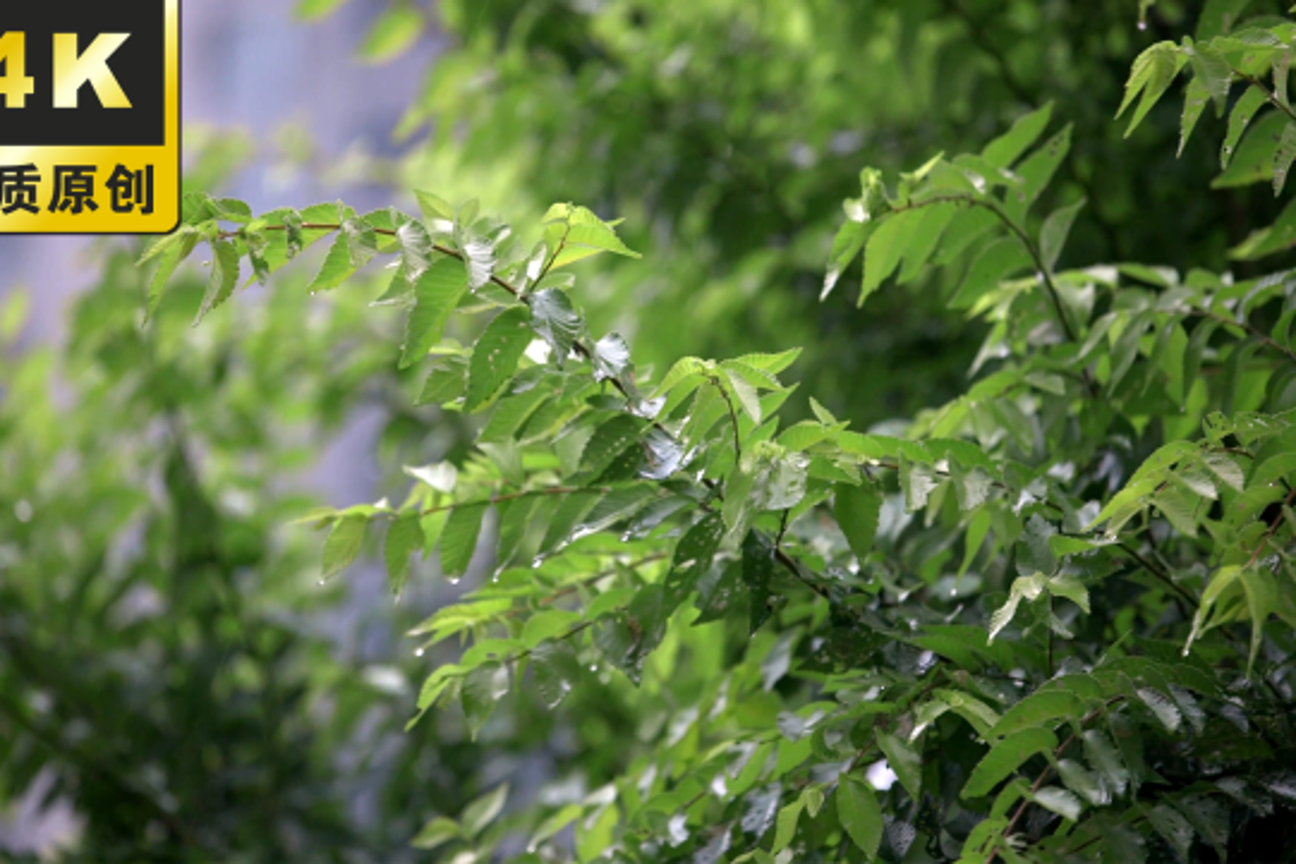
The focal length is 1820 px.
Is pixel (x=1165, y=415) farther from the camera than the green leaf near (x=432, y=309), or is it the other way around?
pixel (x=1165, y=415)

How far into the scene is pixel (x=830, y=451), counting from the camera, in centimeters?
around 73.4 cm

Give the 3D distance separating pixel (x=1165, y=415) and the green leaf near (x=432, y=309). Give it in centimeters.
around 38.1 cm

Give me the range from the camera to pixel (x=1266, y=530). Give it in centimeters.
around 67.0 cm

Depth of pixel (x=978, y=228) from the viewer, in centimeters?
around 88.6 cm

